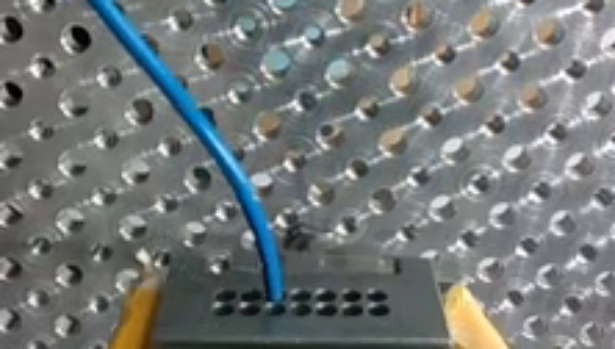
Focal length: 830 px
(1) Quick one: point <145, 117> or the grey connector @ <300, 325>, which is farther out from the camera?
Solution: Point <145, 117> is more distant.
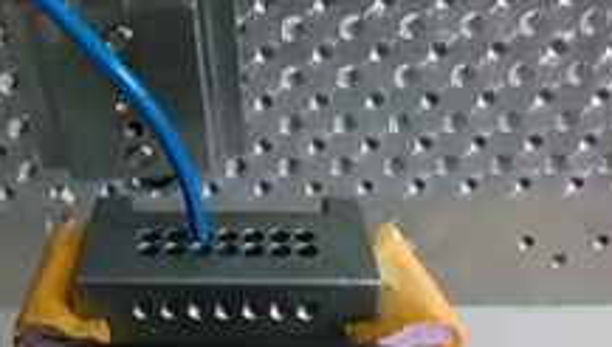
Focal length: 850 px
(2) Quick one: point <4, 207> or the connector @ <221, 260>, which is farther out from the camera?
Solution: Point <4, 207> is more distant.
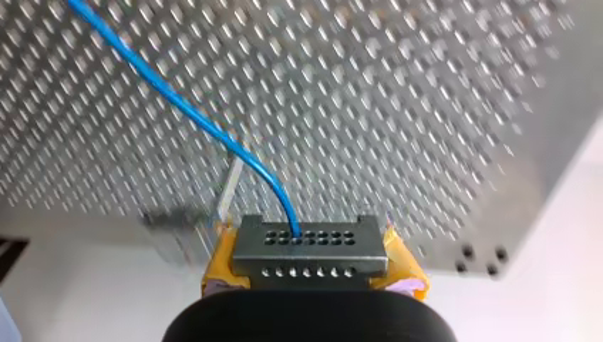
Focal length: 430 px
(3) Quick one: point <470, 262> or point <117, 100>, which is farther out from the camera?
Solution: Point <470, 262> is more distant.
